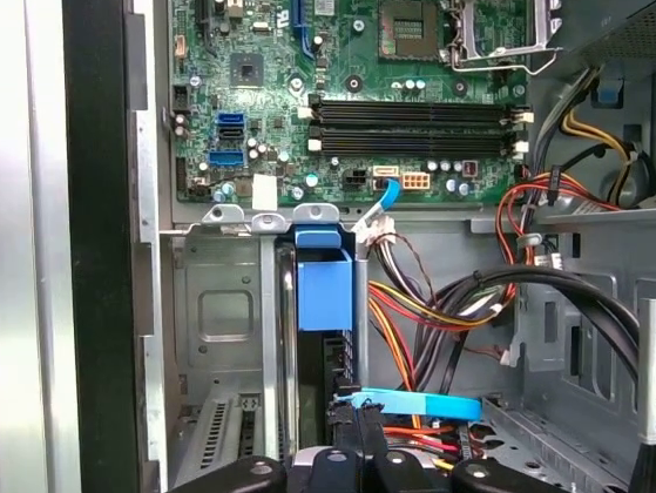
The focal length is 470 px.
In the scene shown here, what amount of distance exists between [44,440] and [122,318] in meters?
0.23

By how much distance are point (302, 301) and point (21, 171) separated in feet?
0.81

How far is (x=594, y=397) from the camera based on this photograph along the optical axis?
0.27 m

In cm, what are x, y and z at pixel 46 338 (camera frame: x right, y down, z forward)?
(-19.2, 6.3, 30.8)

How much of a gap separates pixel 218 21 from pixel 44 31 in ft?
0.39

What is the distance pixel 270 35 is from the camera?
12.07 inches

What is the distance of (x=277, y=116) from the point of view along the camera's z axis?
307 millimetres

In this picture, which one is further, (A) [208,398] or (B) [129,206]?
(A) [208,398]

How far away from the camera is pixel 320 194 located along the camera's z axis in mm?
313

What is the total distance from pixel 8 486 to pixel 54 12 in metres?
0.32

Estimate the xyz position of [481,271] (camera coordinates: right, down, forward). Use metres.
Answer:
(0.094, 0.016, 0.285)

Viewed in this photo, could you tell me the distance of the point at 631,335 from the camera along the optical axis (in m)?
0.22

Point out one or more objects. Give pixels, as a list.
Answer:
- flat blue cable [418, 406]

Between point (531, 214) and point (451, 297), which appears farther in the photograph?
point (531, 214)

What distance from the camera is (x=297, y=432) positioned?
179 millimetres

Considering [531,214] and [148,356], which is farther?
[531,214]

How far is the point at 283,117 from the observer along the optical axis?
1.009ft

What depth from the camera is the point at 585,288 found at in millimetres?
244
